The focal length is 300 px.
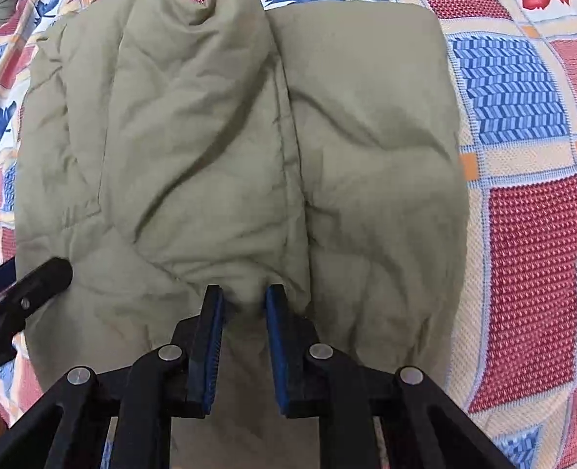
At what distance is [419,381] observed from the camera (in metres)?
0.07

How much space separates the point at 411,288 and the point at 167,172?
4.17 inches

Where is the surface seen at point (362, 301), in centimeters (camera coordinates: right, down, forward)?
(2.9, 2.6, 11.2)

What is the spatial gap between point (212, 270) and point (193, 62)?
86 millimetres

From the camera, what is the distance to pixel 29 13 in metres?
0.34

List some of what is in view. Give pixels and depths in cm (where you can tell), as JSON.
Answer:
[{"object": "bedspread", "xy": [543, 228]}, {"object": "jacket", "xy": [201, 131], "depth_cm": 11.1}]

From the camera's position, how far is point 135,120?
108mm

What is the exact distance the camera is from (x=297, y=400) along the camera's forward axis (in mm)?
66

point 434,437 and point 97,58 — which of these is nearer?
point 434,437

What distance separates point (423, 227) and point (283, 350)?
0.218 feet

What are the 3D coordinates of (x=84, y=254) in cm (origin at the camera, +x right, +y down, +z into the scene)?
(-10.3, 1.2, 12.8)

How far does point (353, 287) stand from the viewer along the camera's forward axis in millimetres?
114

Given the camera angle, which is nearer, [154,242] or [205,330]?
[205,330]

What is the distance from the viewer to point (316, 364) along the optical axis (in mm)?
74

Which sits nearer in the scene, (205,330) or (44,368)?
(205,330)

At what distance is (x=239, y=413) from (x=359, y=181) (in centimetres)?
10.4

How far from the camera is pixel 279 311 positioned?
0.320 ft

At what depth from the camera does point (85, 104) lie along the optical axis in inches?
4.69
